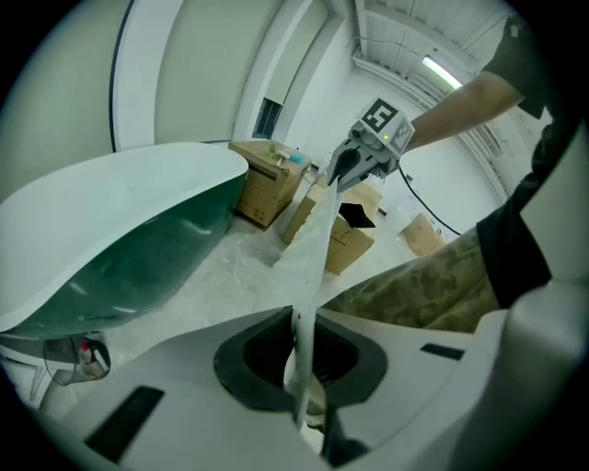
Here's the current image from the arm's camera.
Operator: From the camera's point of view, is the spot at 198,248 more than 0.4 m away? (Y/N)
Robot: Y
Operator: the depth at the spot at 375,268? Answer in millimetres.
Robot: 1492 mm
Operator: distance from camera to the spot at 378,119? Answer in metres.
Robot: 0.173 m
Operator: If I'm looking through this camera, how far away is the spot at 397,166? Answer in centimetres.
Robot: 22.5 cm
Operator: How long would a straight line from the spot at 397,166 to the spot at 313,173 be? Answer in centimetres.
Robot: 357.4 cm
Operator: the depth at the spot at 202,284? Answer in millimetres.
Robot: 686 mm
